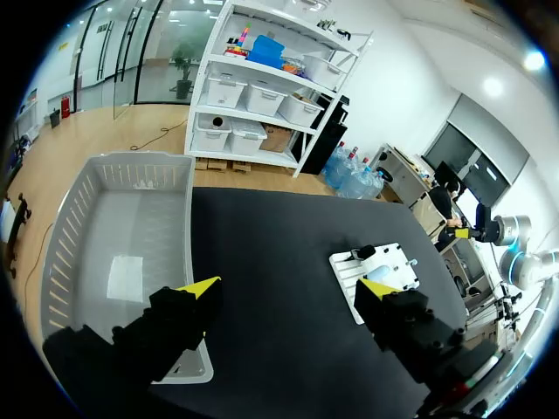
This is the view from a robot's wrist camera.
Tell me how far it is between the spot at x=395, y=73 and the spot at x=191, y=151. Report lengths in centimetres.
approx. 250.7 cm
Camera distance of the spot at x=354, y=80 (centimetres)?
approx. 157.2 cm
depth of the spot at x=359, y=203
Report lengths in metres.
approx. 0.578 m
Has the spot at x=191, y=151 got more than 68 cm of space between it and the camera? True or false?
true
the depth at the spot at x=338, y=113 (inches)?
approx. 65.4 in
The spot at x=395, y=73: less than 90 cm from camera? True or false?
false
